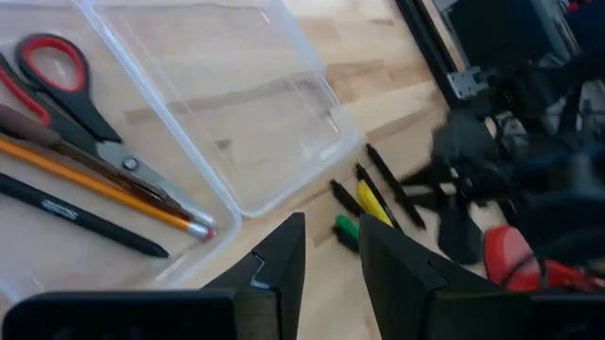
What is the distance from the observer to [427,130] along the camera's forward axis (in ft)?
1.670

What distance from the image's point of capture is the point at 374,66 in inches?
18.64

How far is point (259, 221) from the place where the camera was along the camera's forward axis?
0.906 ft

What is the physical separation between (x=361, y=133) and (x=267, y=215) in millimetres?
186

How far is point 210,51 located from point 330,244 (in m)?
0.229

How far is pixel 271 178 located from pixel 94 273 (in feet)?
0.516

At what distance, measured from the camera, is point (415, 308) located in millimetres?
64

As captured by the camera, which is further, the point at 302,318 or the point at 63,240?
the point at 302,318

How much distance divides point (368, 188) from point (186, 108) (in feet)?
0.708

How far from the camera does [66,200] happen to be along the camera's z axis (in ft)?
0.652

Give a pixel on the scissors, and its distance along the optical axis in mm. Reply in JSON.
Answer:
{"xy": [70, 100], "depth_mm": 211}

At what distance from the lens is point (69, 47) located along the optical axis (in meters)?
0.222

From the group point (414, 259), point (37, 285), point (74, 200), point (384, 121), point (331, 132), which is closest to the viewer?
point (414, 259)

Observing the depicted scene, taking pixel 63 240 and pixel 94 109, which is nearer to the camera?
pixel 63 240

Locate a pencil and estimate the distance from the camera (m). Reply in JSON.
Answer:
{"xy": [103, 189], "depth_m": 0.210}

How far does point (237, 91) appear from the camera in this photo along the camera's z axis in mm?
307

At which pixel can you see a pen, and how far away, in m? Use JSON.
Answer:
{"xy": [81, 216], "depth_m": 0.196}

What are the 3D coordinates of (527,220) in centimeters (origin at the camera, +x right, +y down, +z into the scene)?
(17.1, 3.6, 23.4)

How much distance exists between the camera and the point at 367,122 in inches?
16.41

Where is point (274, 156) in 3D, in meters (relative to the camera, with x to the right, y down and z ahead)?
(-0.031, -0.017, 0.309)
